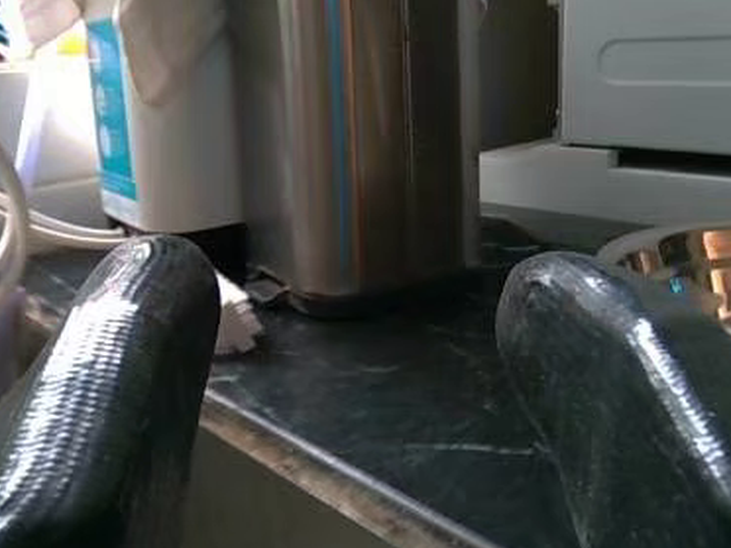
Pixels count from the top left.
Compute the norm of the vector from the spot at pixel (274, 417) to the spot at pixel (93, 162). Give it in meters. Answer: ~0.279 m
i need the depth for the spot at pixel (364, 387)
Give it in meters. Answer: 0.312 m from the camera.
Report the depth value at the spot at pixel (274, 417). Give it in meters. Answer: The depth is 0.291 m.
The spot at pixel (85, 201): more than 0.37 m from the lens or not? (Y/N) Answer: Y
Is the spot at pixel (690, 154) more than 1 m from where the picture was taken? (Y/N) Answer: N
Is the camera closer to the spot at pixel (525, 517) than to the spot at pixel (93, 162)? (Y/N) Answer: Y
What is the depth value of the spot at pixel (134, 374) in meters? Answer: Depth: 0.068 m.
